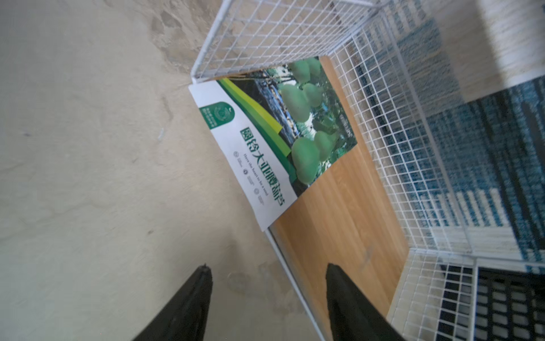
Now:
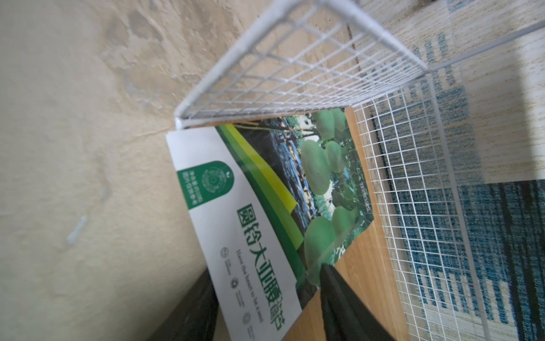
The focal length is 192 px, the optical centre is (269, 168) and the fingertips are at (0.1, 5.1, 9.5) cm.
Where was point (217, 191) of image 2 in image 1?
[224, 119]
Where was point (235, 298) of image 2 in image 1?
[247, 180]
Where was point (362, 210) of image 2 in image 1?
[343, 135]
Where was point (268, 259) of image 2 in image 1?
[266, 161]
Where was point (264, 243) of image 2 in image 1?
[262, 151]
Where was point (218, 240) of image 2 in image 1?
[231, 147]
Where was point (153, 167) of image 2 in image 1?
[191, 103]
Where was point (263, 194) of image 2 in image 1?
[256, 121]
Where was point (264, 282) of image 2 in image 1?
[265, 173]
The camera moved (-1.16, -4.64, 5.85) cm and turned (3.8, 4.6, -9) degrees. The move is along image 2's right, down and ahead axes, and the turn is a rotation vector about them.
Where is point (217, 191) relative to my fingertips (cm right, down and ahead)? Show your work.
Same point in image 1: (224, 119)
Lens distortion: small, but non-square pixels can throw off triangulation
Depth by eye: about 9.0 cm
Right of the camera = (x - centre x) * depth / focal length = (217 - 269) * 9.0 / 192 = -2.4 cm
Down from the camera = (y - centre y) * depth / focal length = (191 - 168) * 9.0 / 192 = 1.1 cm
Offset = (right, down, depth) - fingertips = (-2.4, 1.1, 9.0) - (0.1, 5.1, 9.5) = (-2.5, -4.0, -0.5) cm
Is that point where the fingertips would close? no
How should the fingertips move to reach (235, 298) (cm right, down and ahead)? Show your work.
Same point in image 1: (247, 180)
Lens distortion: small
With the camera's turn undone = (247, 180) rotated by (-3.8, -4.6, 9) degrees = (228, 188)
Disparity in y = 188 - 298 = -110 px
Pixels from centre = 188 - 168 = 20 px
Depth = (focal length * move down - pixels from centre * move ahead) / disparity = (192 * (-4.64) - 20 * 5.85) / (-110) = (-890.88 - 117) / (-110) = -1007.88 / (-110) = 9.2 cm
Right of the camera: about -1.6 cm
Down from the camera: about 5.8 cm
Offset = (right, down, depth) - fingertips = (-1.6, 5.8, 9.2) - (0.1, 5.1, 9.5) = (-1.7, 0.7, -0.3) cm
Is that point where the fingertips would close? yes
